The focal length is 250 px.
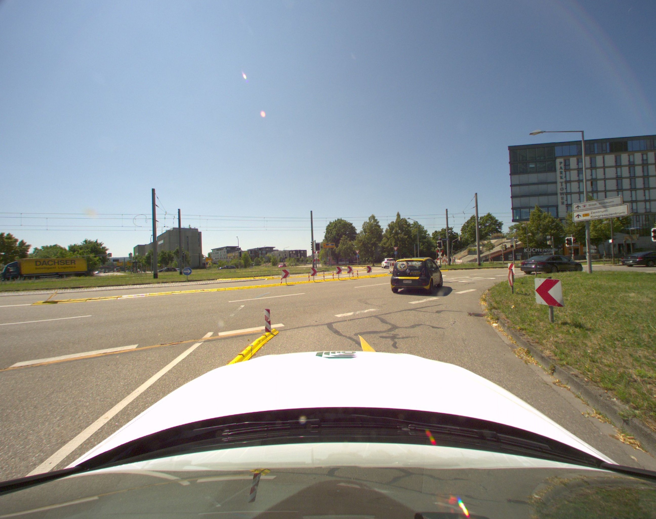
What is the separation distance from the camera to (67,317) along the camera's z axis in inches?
292

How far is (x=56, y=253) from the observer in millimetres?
66943

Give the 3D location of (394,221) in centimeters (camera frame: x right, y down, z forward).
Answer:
(1493, -876, 5891)

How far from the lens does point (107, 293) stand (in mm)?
13470

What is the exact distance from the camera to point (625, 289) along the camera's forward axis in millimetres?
8956

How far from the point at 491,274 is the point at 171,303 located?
832 inches

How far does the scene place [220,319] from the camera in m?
6.64

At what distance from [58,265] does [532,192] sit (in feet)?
327

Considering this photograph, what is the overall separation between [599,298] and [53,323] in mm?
15453

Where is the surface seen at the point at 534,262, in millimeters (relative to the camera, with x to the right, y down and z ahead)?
(14188, 296, 17270)

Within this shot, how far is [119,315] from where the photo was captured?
7.58 m

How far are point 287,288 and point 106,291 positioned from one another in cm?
1098

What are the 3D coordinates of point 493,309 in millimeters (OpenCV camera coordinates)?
(4118, 1303, 6281)

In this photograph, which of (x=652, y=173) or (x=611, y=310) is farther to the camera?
(x=652, y=173)

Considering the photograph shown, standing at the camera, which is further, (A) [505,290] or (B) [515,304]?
(A) [505,290]

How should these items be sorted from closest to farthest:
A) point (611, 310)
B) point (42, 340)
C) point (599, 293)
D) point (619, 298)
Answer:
point (42, 340), point (611, 310), point (619, 298), point (599, 293)

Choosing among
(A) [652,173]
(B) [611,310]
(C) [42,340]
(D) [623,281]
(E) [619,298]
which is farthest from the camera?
(A) [652,173]

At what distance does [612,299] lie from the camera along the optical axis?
7064 millimetres

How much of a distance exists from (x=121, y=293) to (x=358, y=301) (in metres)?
13.0

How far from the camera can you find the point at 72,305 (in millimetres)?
9671

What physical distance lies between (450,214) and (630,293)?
31.1 meters

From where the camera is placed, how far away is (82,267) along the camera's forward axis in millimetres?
43367

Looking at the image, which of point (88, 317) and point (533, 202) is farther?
point (533, 202)
